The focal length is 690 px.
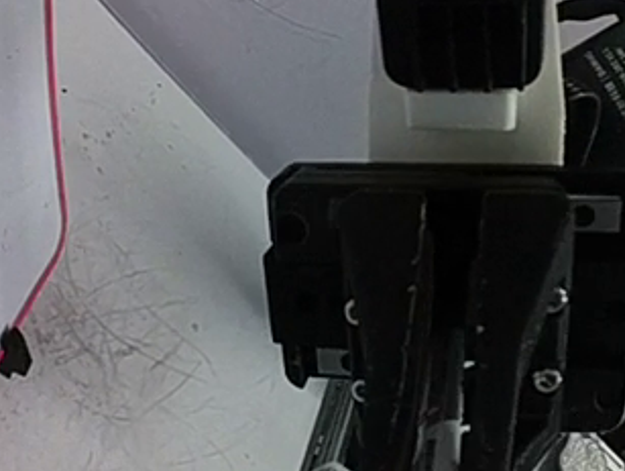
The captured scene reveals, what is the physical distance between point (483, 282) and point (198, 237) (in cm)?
48.7

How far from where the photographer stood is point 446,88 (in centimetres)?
14.7

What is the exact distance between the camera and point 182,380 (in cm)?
50.1

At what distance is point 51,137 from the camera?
40.3 cm

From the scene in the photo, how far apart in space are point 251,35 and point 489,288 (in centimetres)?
59.5

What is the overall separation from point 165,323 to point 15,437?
16.2cm

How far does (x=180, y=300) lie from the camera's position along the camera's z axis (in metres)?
0.54

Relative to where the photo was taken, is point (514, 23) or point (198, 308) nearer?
point (514, 23)

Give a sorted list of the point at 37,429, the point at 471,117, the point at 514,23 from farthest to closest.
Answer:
the point at 37,429 > the point at 471,117 > the point at 514,23

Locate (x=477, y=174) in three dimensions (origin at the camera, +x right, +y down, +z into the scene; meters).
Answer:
(0.039, -0.015, 0.162)

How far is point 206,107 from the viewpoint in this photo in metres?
0.70

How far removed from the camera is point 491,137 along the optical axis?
0.538 feet

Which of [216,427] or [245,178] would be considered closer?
[216,427]

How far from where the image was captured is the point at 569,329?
170mm

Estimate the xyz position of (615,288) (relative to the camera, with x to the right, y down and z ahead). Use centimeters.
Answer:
(7.8, 1.4, 16.7)

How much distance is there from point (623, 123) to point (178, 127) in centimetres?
50.4

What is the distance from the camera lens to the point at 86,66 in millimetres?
598

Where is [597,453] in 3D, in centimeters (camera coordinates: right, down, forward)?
(38.1, 30.4, 86.0)

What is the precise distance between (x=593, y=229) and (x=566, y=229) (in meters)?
0.03

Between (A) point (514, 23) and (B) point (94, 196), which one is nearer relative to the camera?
(A) point (514, 23)

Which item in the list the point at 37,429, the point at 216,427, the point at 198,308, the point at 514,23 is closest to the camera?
the point at 514,23

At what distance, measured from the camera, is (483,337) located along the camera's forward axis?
0.12 m
